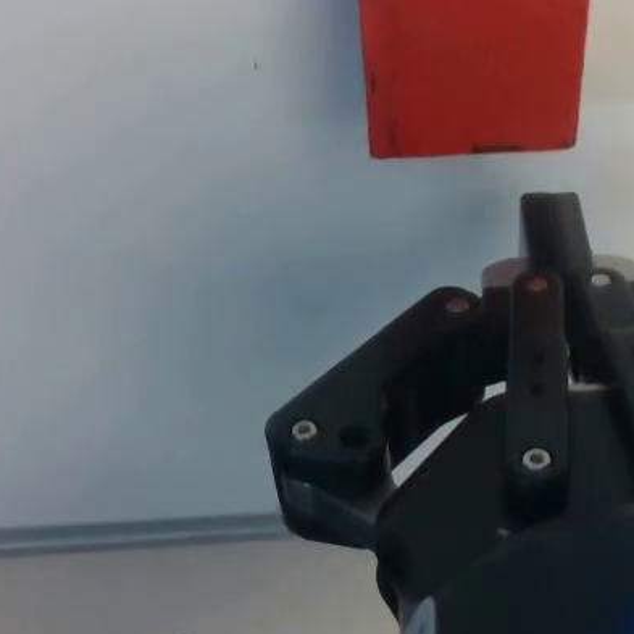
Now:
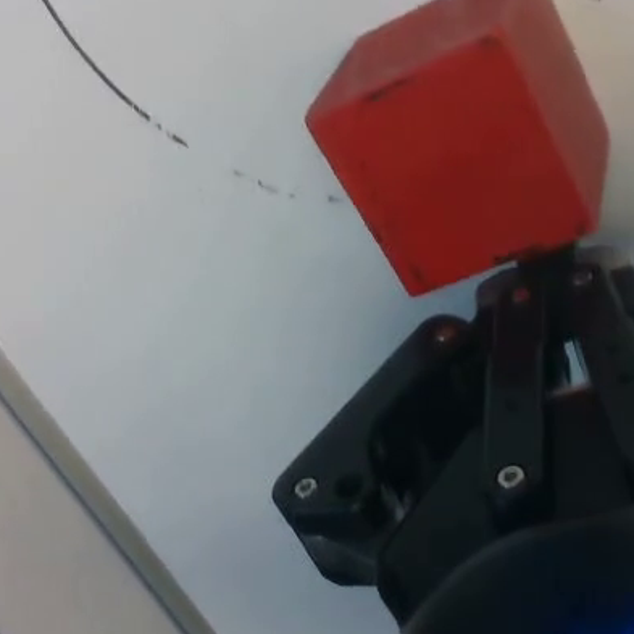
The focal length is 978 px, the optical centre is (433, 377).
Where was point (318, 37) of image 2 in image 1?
out of view
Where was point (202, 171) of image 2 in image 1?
out of view
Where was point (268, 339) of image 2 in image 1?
out of view
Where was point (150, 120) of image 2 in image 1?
out of view
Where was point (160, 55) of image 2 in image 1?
out of view
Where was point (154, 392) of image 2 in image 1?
out of view
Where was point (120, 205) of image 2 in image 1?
out of view
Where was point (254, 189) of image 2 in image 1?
out of view
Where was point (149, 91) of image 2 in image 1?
out of view
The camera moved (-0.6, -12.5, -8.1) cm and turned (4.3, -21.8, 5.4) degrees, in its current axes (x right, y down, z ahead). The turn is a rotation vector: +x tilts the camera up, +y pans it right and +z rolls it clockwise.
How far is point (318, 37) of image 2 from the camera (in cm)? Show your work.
Match in image 1: out of view, so can't triangulate
Depth by eye ≈ 25.5 cm
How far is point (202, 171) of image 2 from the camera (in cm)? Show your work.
Match in image 1: out of view, so can't triangulate
Depth by eye ≈ 28.9 cm
